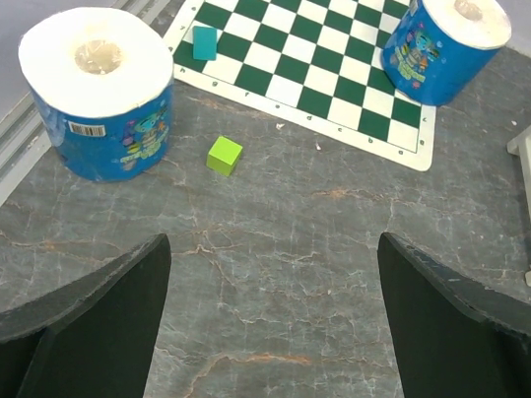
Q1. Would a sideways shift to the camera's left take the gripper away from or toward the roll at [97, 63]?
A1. Toward

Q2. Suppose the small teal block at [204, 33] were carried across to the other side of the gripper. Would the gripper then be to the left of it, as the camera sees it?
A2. Yes

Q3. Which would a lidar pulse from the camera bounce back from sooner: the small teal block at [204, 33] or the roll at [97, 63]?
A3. The roll

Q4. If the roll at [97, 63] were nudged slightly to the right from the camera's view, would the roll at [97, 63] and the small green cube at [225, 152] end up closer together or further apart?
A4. Closer together

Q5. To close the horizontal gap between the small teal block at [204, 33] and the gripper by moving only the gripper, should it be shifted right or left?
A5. Left

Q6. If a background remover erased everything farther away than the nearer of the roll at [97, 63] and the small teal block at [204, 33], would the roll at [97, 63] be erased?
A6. No

